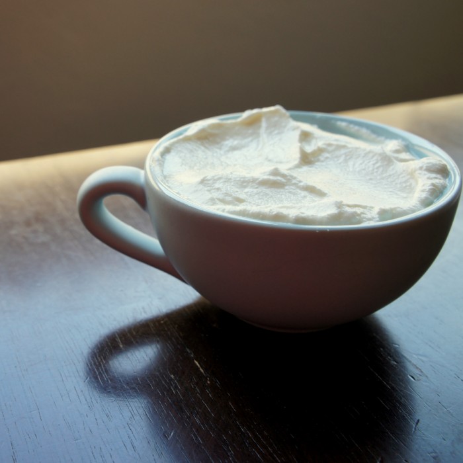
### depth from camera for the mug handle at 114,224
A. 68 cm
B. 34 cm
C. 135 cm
B. 34 cm

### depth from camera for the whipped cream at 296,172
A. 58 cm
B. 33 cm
B. 33 cm

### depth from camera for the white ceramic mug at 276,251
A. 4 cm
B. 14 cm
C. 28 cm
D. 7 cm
C. 28 cm

